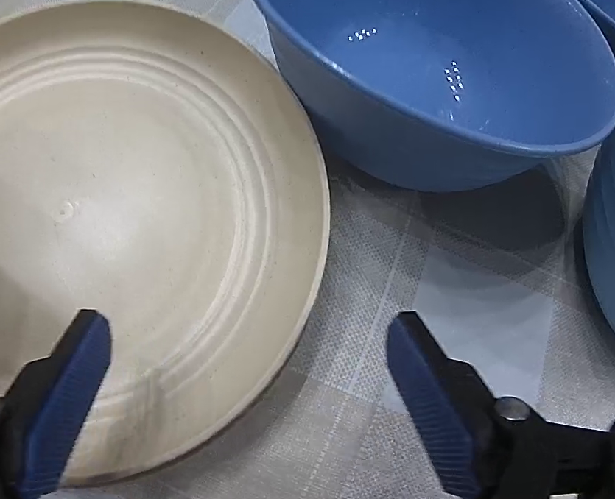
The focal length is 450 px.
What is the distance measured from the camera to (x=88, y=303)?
16.1cm

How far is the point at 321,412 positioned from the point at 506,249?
11.8cm

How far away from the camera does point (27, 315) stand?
6.05 inches

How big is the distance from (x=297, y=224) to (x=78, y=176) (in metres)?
0.101

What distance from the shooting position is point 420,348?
0.328 ft

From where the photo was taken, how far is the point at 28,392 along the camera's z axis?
72mm

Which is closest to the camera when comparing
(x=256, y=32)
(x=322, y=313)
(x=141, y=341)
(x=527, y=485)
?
(x=527, y=485)

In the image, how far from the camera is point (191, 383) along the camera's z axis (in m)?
0.150

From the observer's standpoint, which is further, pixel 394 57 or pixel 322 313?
pixel 394 57

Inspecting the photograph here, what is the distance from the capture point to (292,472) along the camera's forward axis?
0.154 meters

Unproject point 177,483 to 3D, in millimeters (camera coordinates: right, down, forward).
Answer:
(-44, 87, 144)

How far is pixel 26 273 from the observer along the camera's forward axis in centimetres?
16.0

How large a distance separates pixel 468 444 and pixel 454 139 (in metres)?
0.080

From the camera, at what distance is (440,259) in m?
0.200

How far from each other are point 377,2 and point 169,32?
112 millimetres

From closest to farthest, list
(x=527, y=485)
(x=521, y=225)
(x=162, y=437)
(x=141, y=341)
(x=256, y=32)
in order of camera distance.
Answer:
1. (x=527, y=485)
2. (x=162, y=437)
3. (x=141, y=341)
4. (x=521, y=225)
5. (x=256, y=32)

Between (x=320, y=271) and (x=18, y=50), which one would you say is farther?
(x=18, y=50)

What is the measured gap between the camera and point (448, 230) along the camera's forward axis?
0.207m

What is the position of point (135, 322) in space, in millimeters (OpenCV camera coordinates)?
(-65, 29, 162)

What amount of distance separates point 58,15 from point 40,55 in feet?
0.078

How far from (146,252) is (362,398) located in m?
0.103

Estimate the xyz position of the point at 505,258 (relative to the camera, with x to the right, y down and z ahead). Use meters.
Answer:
(0.097, 0.006, 0.206)

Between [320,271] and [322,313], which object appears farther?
[322,313]
